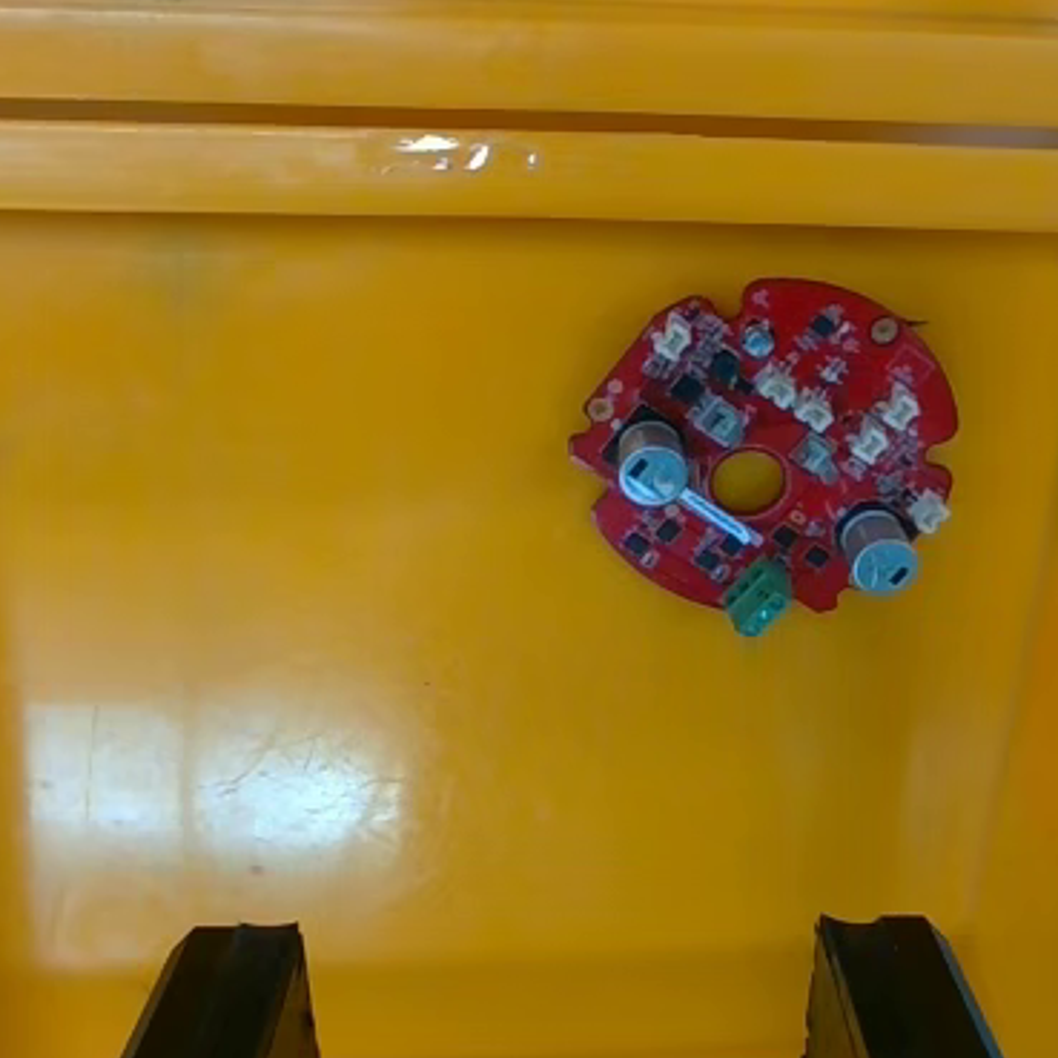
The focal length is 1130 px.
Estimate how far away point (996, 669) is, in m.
0.318
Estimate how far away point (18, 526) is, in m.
0.278
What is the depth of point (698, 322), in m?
0.263
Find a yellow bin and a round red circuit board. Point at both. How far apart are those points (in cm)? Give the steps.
Yellow bin: pixel (296, 61), depth ≈ 18.8 cm
Round red circuit board: pixel (841, 399), depth ≈ 27.1 cm
Difference in the image plane ≈ 12.4 cm
Depth difference = 27.1 − 18.8 = 8.3 cm
Straight-line distance = √(difference in the image plane² + depth difference²) = √(12.4² + 8.3²) = 14.9 cm
